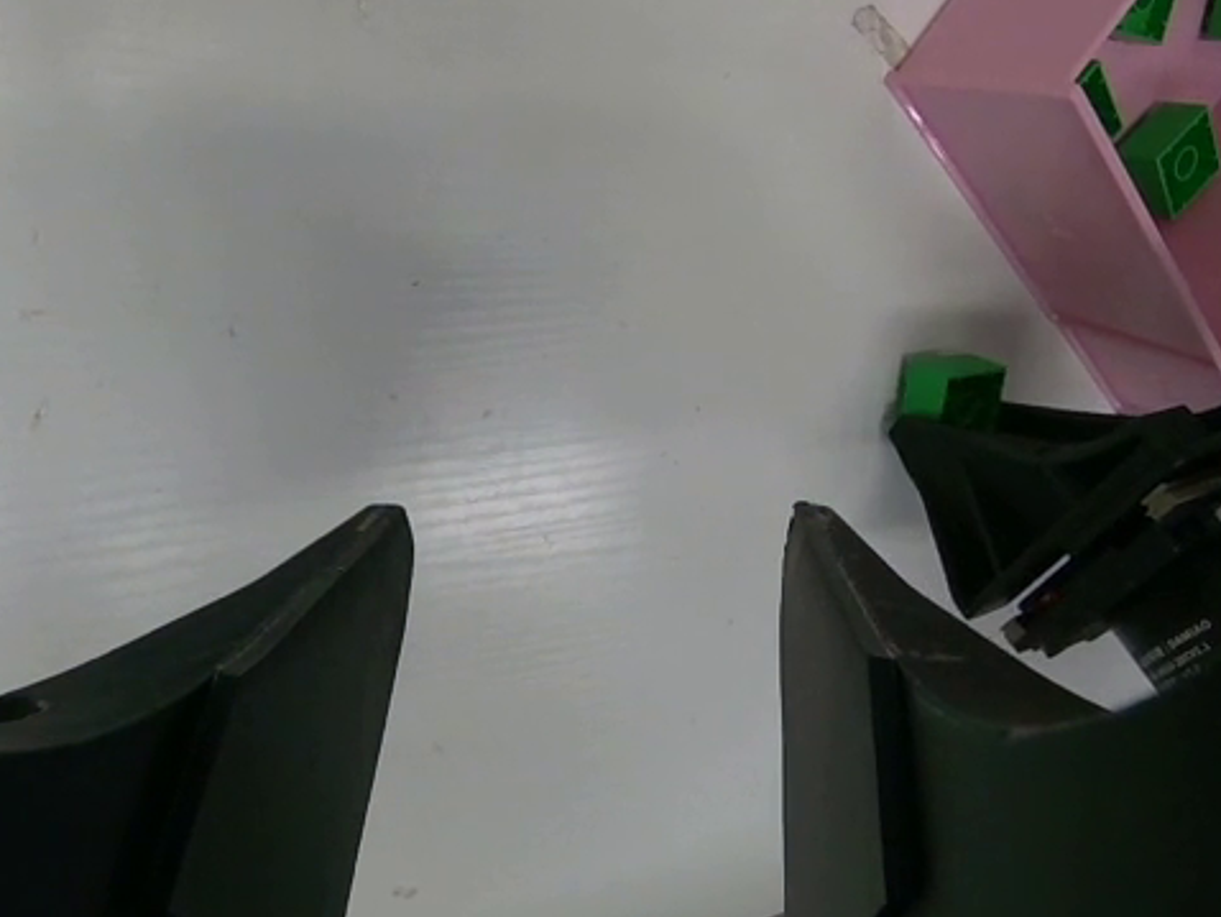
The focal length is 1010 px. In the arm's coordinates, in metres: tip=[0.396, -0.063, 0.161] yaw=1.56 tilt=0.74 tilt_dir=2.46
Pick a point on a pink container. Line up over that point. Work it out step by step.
Pink container: at (1025, 203)
Going straight down, the gripper lands at: (314, 329)
Offset right in the picture: about 0.245 m
Offset up in the picture: about 0.026 m
Picture right, in the arm's axes = (cos(yaw), sin(yaw)) = (cos(1.56), sin(1.56)) = (0.011, 1.000)
Picture up, in the arm's axes = (-sin(yaw), cos(yaw)) = (-1.000, 0.011)
Move = offset right * picture right + offset up * picture up = 0.245 * (0.011, 1.000) + 0.026 * (-1.000, 0.011) = (-0.023, 0.245) m
New position = tip + move = (0.396, -0.063) + (-0.023, 0.245) = (0.373, 0.182) m
Length of the move = sqrt((-0.023)^2 + 0.245^2) = 0.246 m
Already lined up (within 0.02 m)? 0.246 >= 0.02, so no
